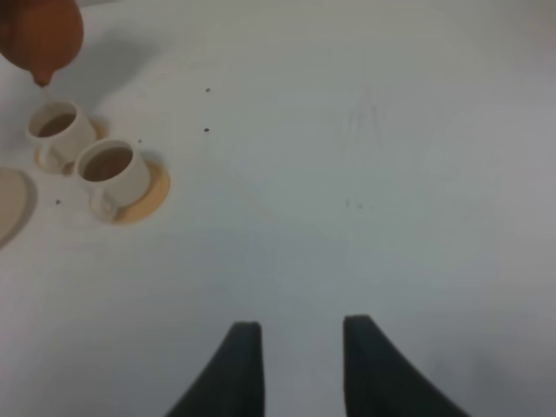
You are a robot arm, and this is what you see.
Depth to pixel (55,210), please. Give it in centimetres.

around 50.1cm

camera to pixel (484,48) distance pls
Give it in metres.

around 0.549m

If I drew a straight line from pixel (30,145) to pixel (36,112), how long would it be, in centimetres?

around 5.7cm

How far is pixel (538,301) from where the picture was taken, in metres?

around 0.374m

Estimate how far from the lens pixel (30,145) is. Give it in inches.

around 22.3in

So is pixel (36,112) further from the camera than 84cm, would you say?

no

